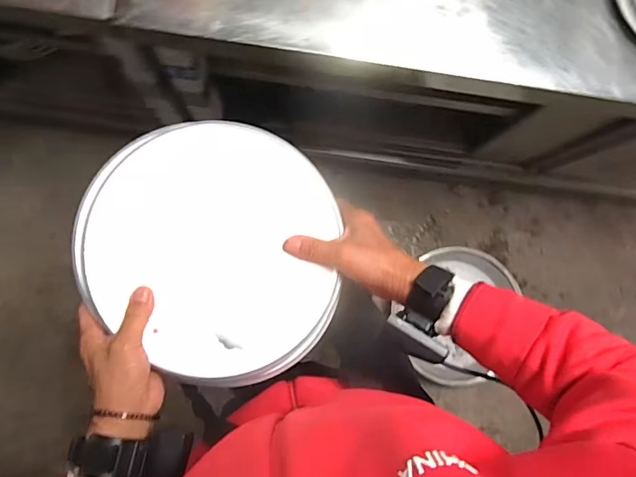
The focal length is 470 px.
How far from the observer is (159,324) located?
47.2 cm

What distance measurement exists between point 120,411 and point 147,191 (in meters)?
0.21

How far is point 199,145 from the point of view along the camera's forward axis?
487mm

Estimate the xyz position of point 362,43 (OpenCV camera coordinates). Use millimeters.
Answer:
(62, -274, 661)

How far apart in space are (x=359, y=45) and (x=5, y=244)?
3.955 feet

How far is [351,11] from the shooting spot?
2.167 feet

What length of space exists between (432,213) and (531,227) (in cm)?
30.8

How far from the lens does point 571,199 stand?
4.699ft

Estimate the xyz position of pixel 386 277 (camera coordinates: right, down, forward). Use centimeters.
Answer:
(6.7, 3.8, 46.1)

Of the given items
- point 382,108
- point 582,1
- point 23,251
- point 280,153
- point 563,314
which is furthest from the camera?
point 23,251

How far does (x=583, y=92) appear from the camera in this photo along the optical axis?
657 mm

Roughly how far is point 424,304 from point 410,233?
39.46 inches

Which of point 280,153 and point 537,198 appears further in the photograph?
point 537,198

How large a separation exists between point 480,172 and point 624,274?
606 mm

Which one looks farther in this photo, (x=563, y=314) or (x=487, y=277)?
(x=487, y=277)

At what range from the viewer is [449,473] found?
0.741 ft

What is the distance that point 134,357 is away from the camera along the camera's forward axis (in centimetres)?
43.5

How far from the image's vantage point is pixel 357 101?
1.24 metres

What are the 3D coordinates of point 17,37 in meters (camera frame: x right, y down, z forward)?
(-0.613, -0.409, 0.961)

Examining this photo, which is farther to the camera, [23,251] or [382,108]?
[23,251]

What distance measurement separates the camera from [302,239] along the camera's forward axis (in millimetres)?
480

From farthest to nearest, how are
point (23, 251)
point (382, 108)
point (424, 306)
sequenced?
point (23, 251) → point (382, 108) → point (424, 306)

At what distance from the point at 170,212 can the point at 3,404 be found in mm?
1253
